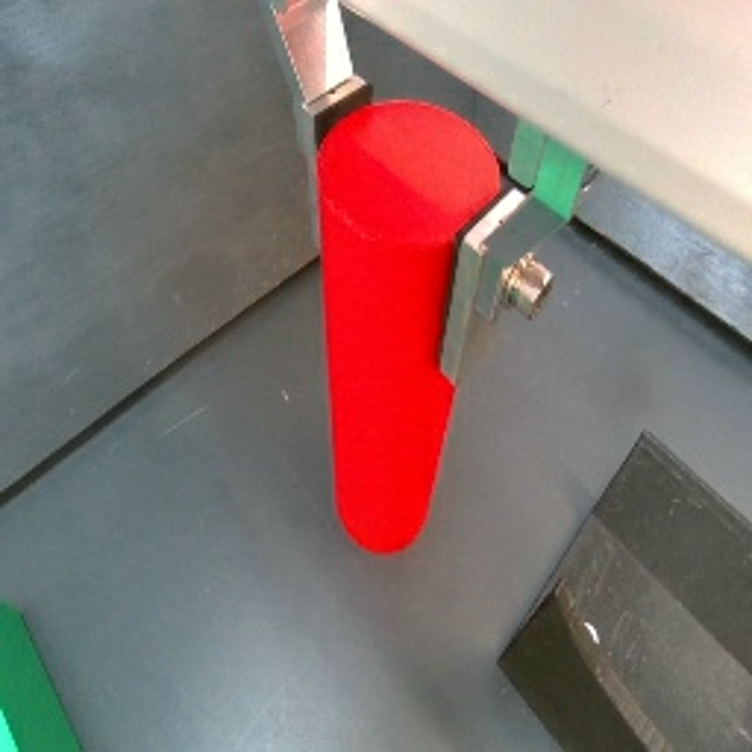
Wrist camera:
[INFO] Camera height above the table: 22 centimeters
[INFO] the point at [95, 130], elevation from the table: 9 centimeters
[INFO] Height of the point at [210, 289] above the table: 2 centimeters
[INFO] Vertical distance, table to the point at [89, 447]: 0 centimeters
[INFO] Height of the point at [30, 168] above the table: 8 centimeters
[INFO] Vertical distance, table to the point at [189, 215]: 5 centimeters
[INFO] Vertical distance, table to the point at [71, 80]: 10 centimeters
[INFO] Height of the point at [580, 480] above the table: 0 centimeters
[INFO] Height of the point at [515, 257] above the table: 16 centimeters
